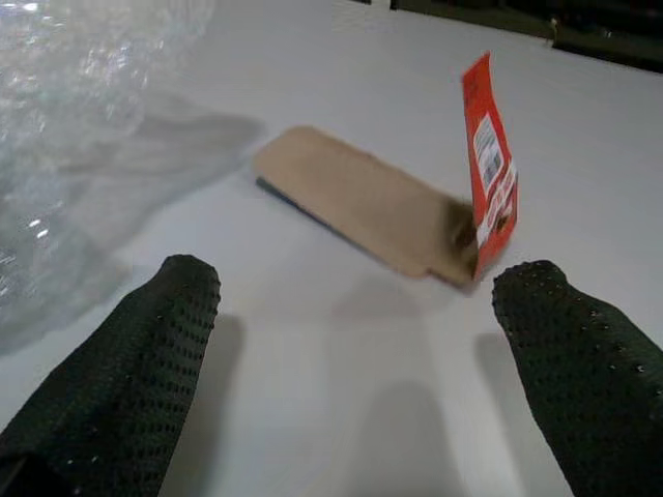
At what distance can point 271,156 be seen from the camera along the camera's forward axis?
183 mm

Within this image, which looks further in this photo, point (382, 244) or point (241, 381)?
point (382, 244)

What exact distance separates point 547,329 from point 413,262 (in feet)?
0.234

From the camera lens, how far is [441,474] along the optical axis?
96mm

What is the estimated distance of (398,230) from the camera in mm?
160

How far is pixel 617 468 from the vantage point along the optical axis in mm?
61

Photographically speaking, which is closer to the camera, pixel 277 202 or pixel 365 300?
pixel 365 300

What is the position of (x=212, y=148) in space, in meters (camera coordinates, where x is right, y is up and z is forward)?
(-0.053, 0.042, 0.183)

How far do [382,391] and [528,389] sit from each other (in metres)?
0.039

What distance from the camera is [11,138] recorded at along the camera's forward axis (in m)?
0.101

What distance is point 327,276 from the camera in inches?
5.42

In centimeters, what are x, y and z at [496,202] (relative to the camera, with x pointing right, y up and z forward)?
(5.7, 1.4, 14.4)

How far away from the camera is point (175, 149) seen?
0.177 metres

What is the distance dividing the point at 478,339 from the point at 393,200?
69 millimetres

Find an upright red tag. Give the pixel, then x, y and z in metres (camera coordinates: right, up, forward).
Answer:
[489, 155], at (0.052, 0.029, 0.137)

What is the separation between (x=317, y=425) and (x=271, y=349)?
0.024m

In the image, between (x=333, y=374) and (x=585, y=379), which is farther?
(x=333, y=374)

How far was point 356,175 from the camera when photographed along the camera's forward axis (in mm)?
183
